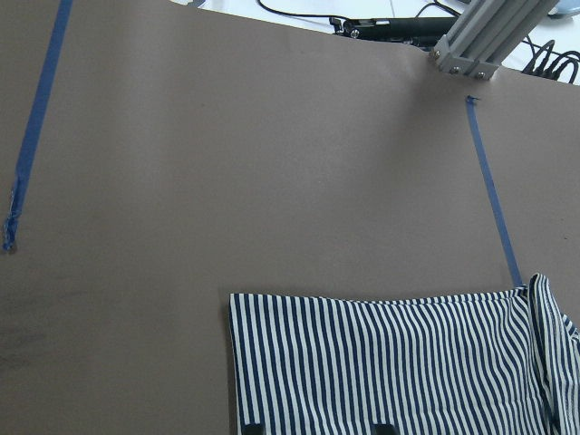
Q1. Estimate depth: pixel (196, 68). (Unit: cm) Tell me briefly.
A1. It's roughly 37.4 cm from the lens.

Q2. Which one's further back, pixel (347, 183) or pixel (394, 19)? Tell me briefly.
A2. Pixel (394, 19) is farther.

Q3. Please tell me the depth of pixel (374, 178) as seen from the camera. (Unit: cm) Tell me briefly.
A3. Estimated at 37.7 cm.

Q4. From where the camera stands, is pixel (424, 395) or pixel (217, 73) closer? Tell me briefly.
A4. Pixel (424, 395) is nearer.

Q5. the depth at pixel (191, 405)? (Unit: cm) Tell me briefly.
A5. It's about 26.2 cm away.

Q6. Judging from the image, how far is pixel (394, 19) from pixel (374, 178)? (Unit: cm) Tell me briefly.
A6. Estimated: 28.9 cm.

